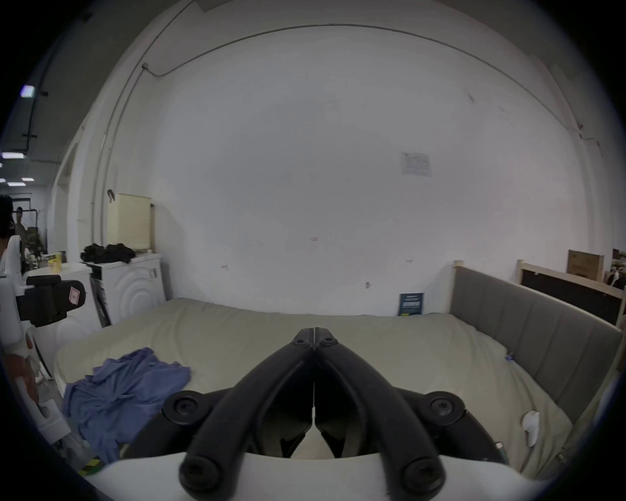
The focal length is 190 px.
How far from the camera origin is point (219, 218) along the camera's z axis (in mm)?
1205

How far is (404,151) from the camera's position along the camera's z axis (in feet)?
3.344

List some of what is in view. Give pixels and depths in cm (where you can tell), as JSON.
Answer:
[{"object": "crumpled blue shirt", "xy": [124, 388]}, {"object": "bed", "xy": [373, 343], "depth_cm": 76.1}, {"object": "grey headboard", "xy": [531, 339]}]

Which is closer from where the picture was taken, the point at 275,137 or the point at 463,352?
the point at 463,352

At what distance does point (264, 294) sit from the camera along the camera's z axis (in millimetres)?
1209

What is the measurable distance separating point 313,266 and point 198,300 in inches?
35.44

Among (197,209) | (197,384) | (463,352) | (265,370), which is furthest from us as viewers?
(197,209)

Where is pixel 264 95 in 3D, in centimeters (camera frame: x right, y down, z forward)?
(-36.6, -118.1, 107.0)

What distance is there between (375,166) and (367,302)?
34.07 inches

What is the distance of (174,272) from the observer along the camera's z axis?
1309 mm

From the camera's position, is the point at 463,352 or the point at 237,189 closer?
the point at 463,352

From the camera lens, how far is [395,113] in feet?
3.249

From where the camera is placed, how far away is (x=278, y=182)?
44.62 inches

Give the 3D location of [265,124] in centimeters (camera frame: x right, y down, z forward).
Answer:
(-33.4, -88.5, 109.9)

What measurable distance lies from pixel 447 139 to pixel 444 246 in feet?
2.592

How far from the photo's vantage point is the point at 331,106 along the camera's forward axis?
3.402 feet

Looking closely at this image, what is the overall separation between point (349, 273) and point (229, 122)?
1425 mm

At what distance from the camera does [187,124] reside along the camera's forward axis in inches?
45.84
